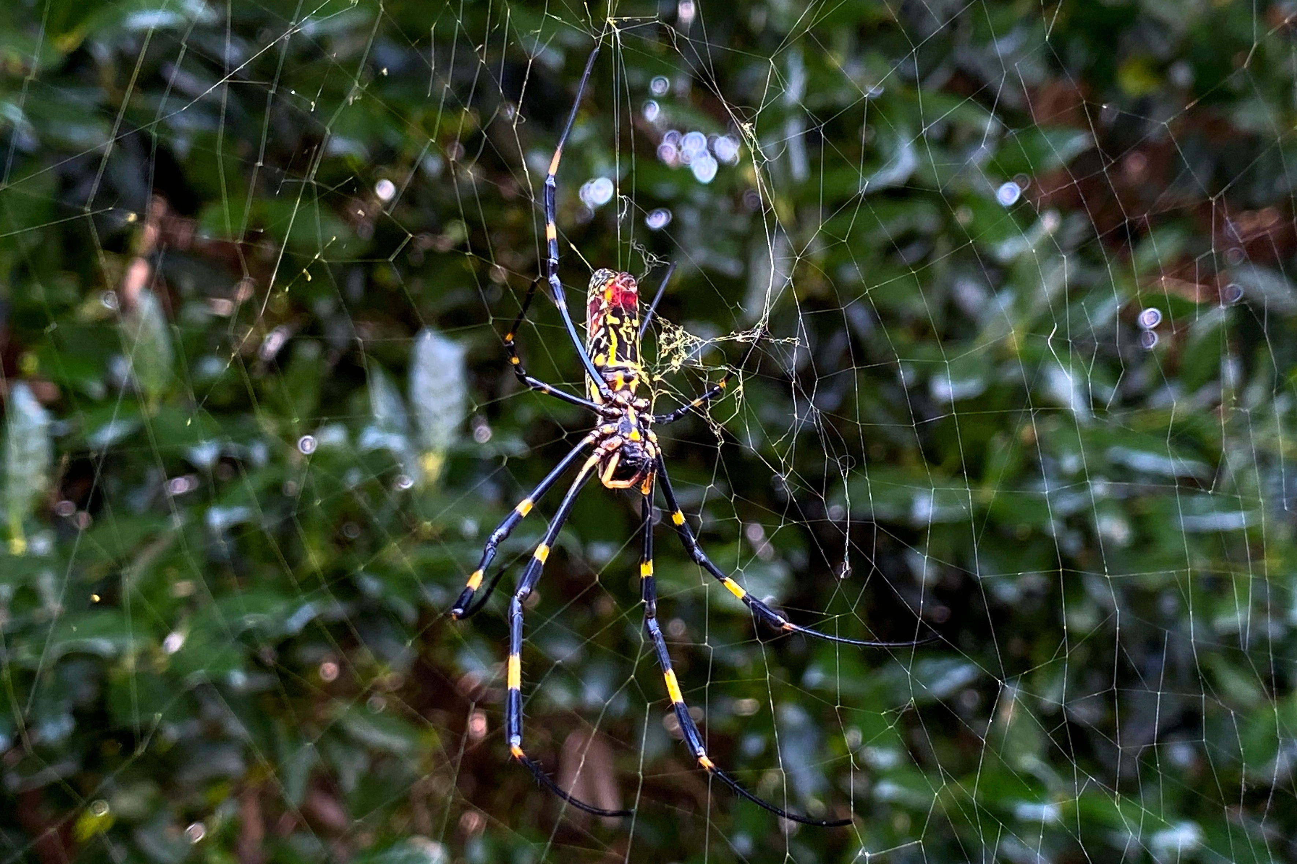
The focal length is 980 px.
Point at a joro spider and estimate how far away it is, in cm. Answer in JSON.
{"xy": [612, 467], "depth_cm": 10.3}
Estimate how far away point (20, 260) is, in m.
0.098
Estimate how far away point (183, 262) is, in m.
0.109
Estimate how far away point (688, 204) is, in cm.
10.8
